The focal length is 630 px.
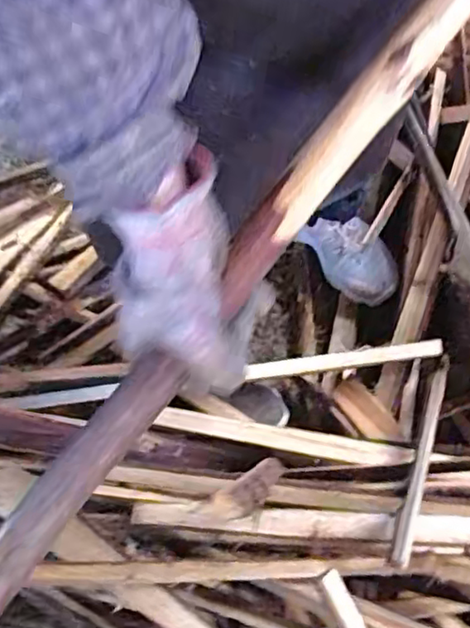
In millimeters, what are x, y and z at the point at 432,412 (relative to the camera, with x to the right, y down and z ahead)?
(246, 122, 756)

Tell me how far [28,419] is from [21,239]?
266 mm

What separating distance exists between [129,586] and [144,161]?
47.6cm

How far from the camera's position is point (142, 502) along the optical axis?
2.327ft

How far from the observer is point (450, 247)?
83.2 cm

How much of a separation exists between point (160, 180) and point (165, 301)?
0.207ft

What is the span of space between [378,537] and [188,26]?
20.33 inches

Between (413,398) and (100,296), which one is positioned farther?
(100,296)

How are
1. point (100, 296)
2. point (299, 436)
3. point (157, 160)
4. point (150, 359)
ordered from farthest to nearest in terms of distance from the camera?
point (100, 296) → point (299, 436) → point (150, 359) → point (157, 160)

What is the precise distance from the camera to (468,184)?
849 mm

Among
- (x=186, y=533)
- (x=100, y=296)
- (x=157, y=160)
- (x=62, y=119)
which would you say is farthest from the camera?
(x=100, y=296)

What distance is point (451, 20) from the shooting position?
400 mm

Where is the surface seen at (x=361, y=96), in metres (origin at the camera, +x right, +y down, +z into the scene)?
(0.078, -0.129, 0.402)

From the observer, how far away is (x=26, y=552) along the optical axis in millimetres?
402

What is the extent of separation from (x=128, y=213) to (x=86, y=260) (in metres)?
0.607

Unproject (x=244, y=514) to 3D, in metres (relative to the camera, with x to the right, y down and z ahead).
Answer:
(0.011, 0.229, 0.698)

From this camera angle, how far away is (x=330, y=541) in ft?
2.137

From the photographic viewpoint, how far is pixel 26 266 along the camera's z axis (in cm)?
92.7

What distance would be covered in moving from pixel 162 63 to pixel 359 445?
0.560 m

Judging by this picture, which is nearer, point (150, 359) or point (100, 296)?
point (150, 359)

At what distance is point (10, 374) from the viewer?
84.8cm

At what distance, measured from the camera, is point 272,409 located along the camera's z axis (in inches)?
33.30

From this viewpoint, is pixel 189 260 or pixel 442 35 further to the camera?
pixel 442 35
